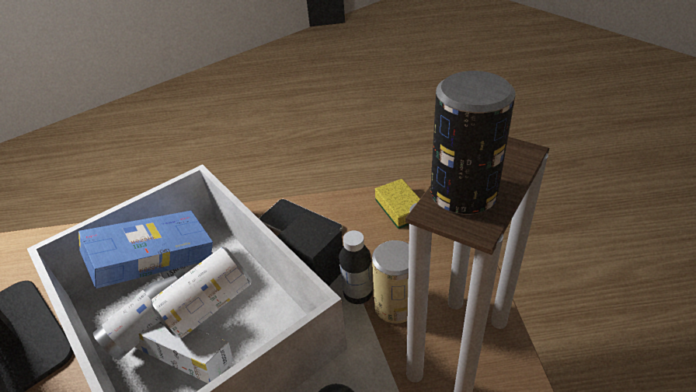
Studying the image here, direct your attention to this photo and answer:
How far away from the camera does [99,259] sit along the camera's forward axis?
2.352 ft

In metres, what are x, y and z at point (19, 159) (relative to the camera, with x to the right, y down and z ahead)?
(-1.541, -0.169, 2.355)

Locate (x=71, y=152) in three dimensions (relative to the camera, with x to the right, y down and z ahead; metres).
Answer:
(-1.305, -0.207, 2.374)

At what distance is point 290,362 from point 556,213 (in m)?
1.477

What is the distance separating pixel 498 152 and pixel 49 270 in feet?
2.315

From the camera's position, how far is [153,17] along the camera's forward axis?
2637mm

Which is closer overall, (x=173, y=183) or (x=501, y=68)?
(x=173, y=183)

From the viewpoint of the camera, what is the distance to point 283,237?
0.792 m

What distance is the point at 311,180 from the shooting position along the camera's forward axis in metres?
2.099

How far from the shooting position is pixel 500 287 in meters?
0.696

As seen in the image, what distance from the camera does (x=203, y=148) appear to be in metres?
2.322

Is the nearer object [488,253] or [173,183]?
[488,253]

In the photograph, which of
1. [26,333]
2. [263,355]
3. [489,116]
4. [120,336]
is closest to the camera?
[489,116]

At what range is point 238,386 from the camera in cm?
60.9

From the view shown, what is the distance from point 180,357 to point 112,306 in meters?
0.235

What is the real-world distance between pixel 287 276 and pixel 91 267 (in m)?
0.280

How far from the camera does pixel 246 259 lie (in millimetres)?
884
